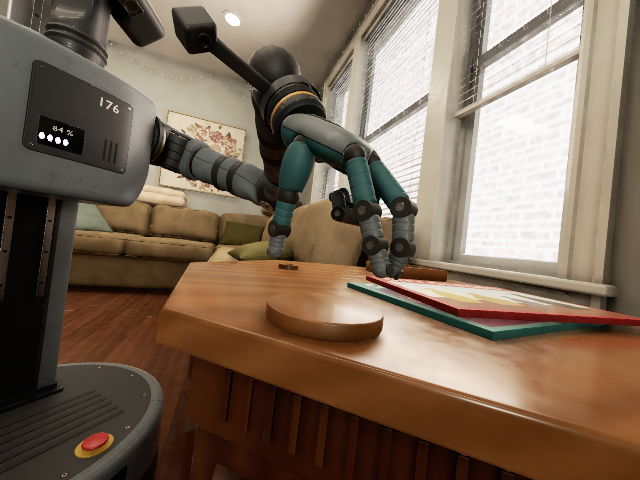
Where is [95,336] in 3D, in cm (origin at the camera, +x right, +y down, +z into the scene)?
(-112.2, 48.2, 124.3)

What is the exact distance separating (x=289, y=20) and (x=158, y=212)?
2191 millimetres

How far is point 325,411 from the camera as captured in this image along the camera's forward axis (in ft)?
0.533

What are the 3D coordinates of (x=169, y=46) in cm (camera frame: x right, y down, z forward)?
(-163.5, -210.2, 270.1)

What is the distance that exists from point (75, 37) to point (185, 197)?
2.666 metres

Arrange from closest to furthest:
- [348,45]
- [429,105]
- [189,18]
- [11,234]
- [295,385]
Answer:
[295,385], [189,18], [11,234], [429,105], [348,45]

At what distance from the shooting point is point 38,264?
47.7cm

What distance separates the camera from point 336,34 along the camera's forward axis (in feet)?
7.536

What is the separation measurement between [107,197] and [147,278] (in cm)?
203.8

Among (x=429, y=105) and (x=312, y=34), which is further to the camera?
(x=312, y=34)

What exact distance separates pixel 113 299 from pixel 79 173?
194.8cm

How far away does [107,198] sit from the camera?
427 mm

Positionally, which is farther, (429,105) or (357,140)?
(429,105)

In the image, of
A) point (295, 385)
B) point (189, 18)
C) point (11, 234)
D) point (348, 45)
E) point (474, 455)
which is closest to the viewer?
point (474, 455)

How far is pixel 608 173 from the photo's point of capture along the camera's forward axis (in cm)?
56.8

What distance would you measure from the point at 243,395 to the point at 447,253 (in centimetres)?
107.7

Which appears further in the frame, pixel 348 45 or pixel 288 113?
pixel 348 45

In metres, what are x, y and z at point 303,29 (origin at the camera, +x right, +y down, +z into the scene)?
(-0.152, -1.934, 2.285)

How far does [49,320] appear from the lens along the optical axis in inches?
19.64

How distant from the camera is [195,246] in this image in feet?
7.157

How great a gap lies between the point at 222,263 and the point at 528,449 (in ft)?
1.603

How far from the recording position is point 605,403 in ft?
0.403

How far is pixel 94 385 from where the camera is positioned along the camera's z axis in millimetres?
550
